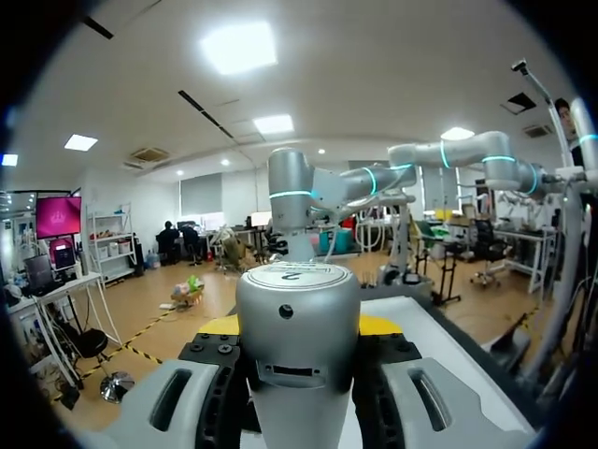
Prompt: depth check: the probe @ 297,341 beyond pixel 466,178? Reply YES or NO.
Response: NO

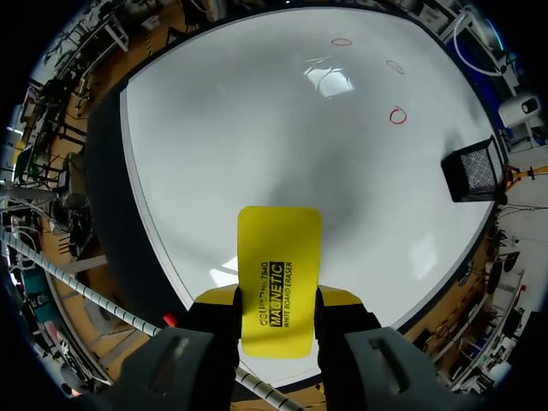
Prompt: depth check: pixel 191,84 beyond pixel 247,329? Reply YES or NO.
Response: YES

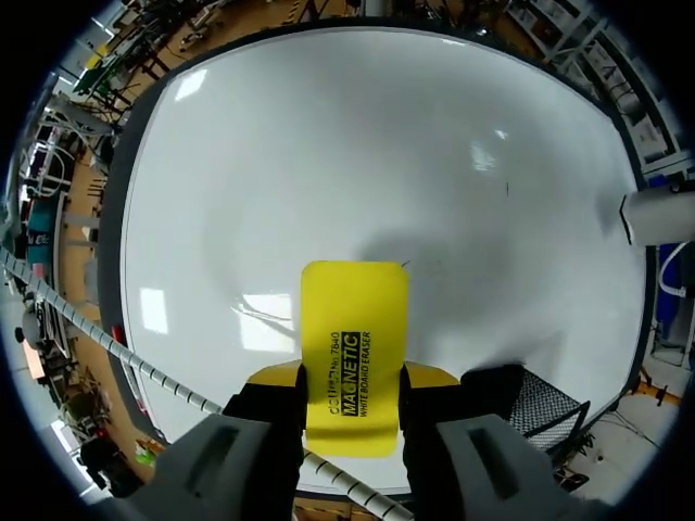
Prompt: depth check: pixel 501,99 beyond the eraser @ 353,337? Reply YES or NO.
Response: YES

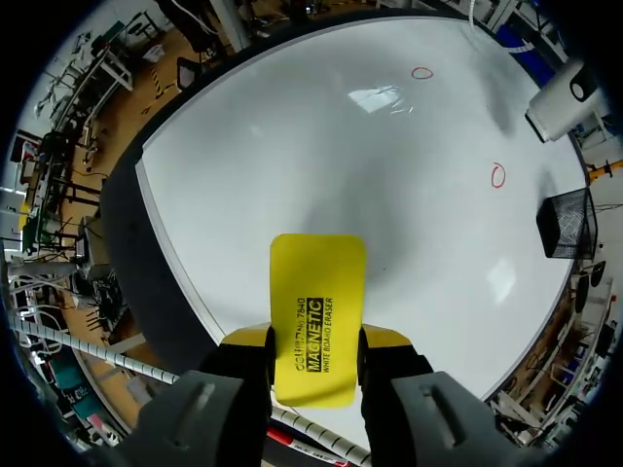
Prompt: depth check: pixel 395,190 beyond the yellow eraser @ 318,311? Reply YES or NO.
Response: YES

